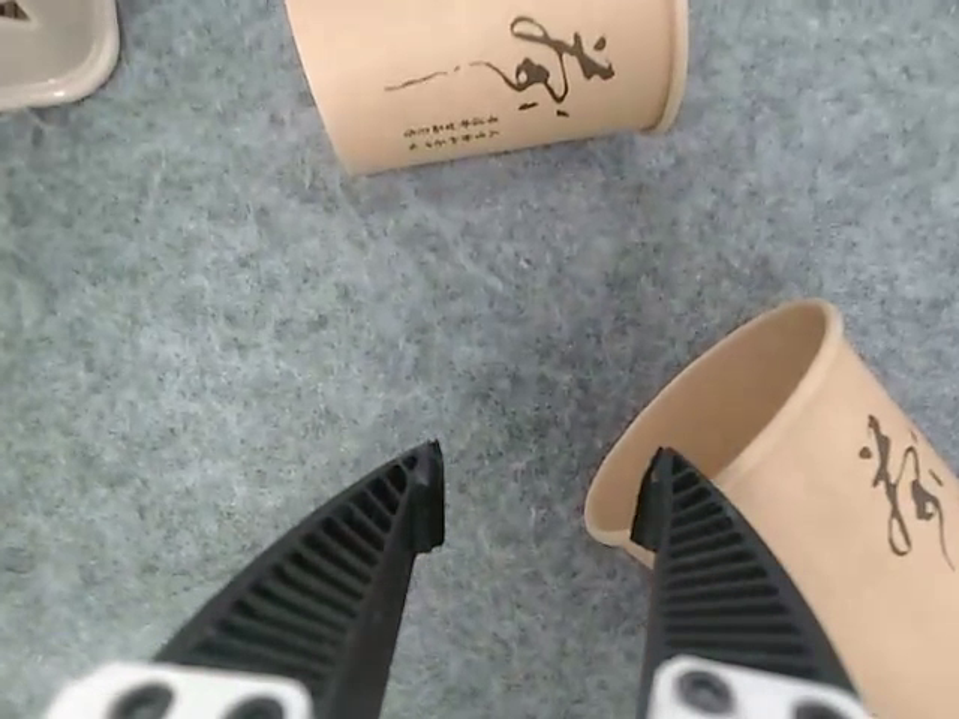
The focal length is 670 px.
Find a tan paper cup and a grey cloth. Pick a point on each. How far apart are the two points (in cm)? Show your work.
Tan paper cup: pixel (417, 81), depth: about 15.7 cm
Grey cloth: pixel (237, 322), depth: about 19.4 cm
Gap across the image: about 7.7 cm
Depth gap = 19.4 - 15.7 = 3.7 cm
Straight-line distance = sqrt(gap across the image^2 + depth gap^2) = sqrt(7.7^2 + 3.7^2) = 8.5 cm
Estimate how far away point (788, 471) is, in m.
0.124
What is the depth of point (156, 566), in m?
0.180
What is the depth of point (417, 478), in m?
0.123
